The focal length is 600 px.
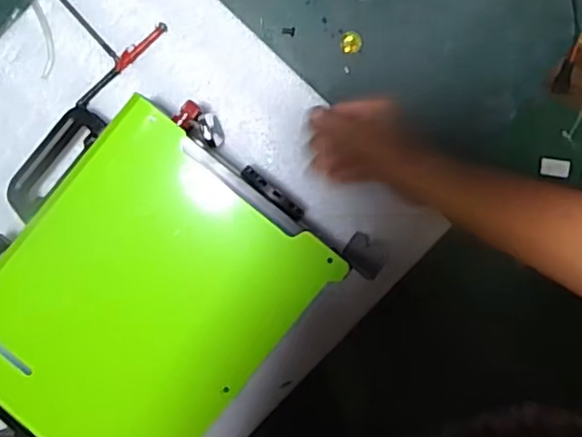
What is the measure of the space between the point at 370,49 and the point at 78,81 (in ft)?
1.078

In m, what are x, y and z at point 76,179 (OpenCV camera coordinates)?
(-0.187, -0.035, 0.502)

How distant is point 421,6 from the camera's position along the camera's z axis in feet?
2.168

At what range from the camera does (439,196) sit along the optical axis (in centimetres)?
51.7

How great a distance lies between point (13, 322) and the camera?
1.658ft

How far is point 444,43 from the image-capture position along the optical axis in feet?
2.200

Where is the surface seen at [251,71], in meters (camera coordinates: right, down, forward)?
(-0.044, -0.164, 0.645)

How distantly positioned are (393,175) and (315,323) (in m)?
0.230

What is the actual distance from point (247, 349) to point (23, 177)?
0.282 m

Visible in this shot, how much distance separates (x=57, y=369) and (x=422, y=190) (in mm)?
348

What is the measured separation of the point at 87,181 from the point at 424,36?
0.404 metres

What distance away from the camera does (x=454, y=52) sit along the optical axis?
672mm

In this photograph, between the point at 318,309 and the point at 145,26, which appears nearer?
the point at 145,26

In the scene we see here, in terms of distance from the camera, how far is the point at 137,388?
0.530 metres

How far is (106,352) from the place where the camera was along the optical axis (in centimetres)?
52.4

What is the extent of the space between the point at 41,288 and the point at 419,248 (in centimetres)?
39.5

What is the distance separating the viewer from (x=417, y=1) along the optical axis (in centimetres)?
65.9

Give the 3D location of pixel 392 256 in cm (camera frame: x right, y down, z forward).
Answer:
(10.9, 3.7, 68.6)

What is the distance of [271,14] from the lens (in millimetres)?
642
